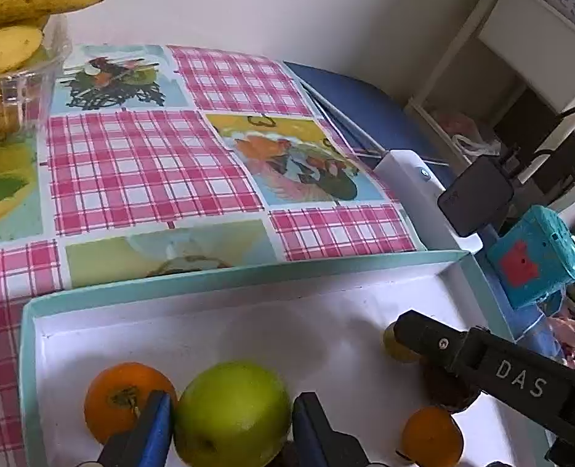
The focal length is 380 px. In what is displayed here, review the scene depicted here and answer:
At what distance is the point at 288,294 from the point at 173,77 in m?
0.226

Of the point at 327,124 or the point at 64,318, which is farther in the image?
the point at 327,124

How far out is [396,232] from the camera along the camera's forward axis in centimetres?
27.9

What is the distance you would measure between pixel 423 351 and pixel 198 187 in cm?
15.3

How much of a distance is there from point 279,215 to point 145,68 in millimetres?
194

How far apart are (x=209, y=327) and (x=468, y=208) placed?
223 millimetres

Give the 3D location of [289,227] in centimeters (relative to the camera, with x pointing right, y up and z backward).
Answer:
(0.1, 0.3, -22.8)

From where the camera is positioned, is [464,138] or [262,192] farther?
[464,138]

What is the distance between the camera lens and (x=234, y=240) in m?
0.205

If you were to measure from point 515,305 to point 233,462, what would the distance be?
1.103 ft

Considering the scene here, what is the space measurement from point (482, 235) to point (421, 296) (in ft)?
0.618

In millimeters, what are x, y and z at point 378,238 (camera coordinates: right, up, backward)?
(65, -2, -264)

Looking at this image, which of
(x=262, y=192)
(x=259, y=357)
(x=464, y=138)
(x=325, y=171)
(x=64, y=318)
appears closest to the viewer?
(x=64, y=318)

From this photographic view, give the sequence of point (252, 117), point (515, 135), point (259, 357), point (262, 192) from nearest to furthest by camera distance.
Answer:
point (259, 357), point (262, 192), point (252, 117), point (515, 135)

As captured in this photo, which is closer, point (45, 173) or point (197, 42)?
point (45, 173)

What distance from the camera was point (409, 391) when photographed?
0.647 feet

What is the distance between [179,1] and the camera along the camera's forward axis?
0.315 metres

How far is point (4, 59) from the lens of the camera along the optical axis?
162 mm

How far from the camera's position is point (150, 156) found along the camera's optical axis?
0.730 feet

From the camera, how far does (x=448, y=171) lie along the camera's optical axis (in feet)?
1.456

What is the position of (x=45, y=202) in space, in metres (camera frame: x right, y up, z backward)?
(-0.124, 0.021, -0.169)

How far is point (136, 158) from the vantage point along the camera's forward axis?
8.53 inches

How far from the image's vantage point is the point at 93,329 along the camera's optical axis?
0.142 m
